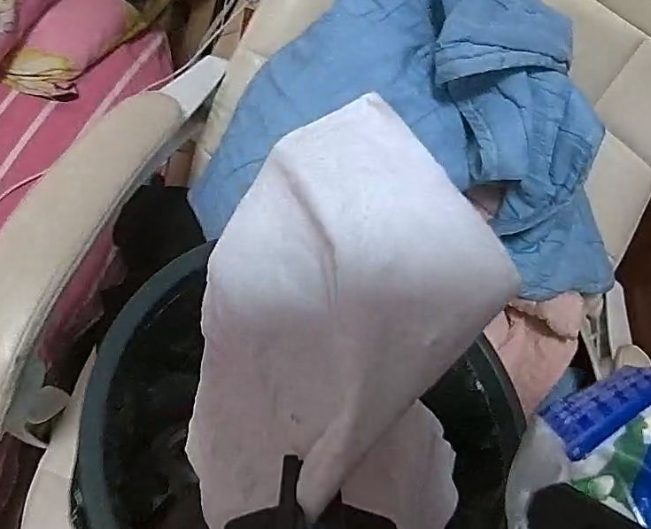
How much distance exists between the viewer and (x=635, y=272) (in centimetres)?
61.9

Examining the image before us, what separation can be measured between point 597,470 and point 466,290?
6.7 centimetres

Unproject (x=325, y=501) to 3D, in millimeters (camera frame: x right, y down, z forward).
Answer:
(0, 42, 91)

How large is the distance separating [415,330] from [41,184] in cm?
37.6

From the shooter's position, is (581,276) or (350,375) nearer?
(350,375)

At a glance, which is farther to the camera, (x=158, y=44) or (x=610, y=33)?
(x=158, y=44)

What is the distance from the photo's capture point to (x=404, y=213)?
9.9 cm

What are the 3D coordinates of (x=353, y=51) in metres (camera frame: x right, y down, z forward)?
(0.022, -0.165, 0.400)

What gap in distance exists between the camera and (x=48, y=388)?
0.49 m

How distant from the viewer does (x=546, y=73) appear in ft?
1.27

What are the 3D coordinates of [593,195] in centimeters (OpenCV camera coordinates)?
(30.3, -8.5, 56.4)

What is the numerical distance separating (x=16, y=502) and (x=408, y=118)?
618 millimetres

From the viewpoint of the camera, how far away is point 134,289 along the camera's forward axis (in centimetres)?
56.7

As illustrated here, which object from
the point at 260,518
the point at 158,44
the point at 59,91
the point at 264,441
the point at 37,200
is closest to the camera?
the point at 260,518

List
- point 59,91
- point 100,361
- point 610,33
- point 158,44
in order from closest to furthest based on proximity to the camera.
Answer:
1. point 100,361
2. point 610,33
3. point 59,91
4. point 158,44

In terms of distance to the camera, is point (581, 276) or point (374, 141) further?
point (581, 276)

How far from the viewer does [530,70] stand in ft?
1.26

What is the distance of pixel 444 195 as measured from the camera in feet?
0.33

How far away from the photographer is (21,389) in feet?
1.13

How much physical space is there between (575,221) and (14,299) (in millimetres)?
493

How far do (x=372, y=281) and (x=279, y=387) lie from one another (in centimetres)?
3.2

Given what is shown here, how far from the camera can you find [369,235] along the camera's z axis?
9.8 centimetres

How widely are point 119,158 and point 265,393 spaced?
1.160ft
